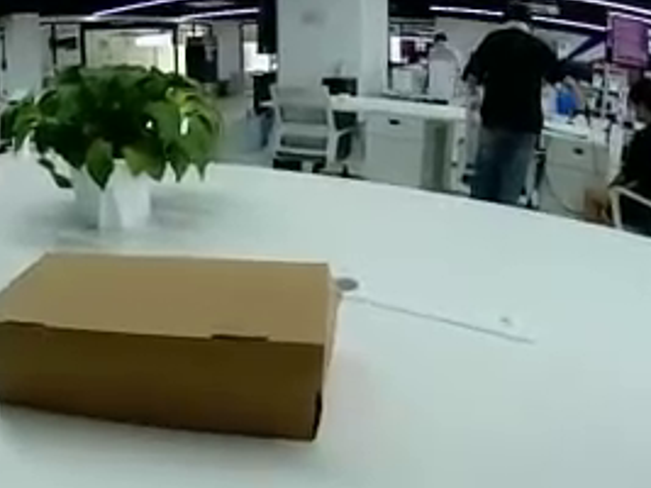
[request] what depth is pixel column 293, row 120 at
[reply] Its depth is about 3631 mm.
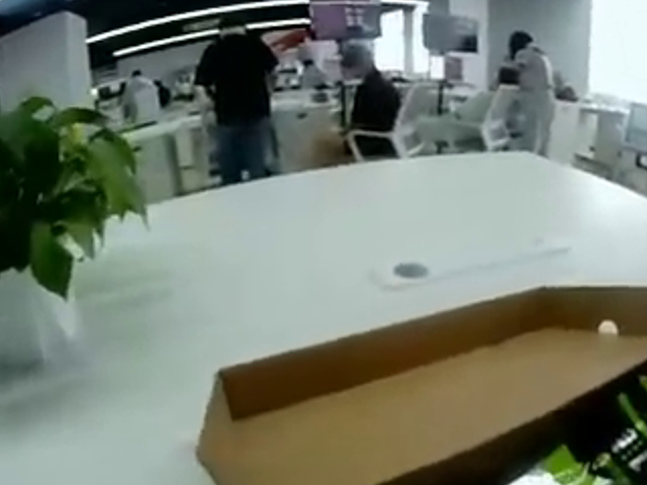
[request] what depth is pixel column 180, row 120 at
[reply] Its depth is about 3307 mm.
